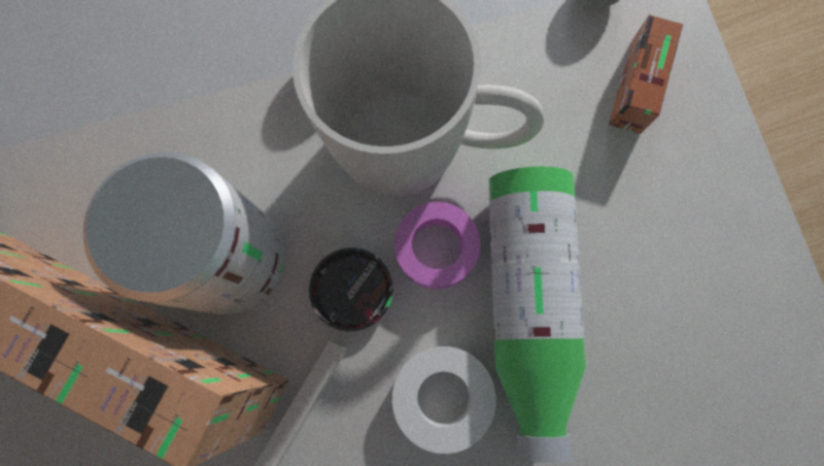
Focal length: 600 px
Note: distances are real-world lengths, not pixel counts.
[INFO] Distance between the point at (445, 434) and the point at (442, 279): 9.1 cm
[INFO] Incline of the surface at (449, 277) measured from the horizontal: 1 deg
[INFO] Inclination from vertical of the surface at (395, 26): 2 deg
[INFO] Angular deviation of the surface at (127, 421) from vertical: 90 deg
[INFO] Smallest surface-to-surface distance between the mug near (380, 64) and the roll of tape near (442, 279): 1.0 cm
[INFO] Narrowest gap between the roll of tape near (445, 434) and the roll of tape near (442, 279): 3.6 cm
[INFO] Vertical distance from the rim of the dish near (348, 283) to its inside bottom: 0.8 cm
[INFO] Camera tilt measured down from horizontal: 79 deg
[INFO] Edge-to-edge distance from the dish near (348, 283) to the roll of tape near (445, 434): 3.1 cm
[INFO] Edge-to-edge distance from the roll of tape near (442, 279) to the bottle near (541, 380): 0.7 cm
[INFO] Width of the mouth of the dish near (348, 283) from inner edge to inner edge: 4.9 cm
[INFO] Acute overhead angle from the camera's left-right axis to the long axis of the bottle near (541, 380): 89 deg
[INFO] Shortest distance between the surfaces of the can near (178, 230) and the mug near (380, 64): 5.2 cm
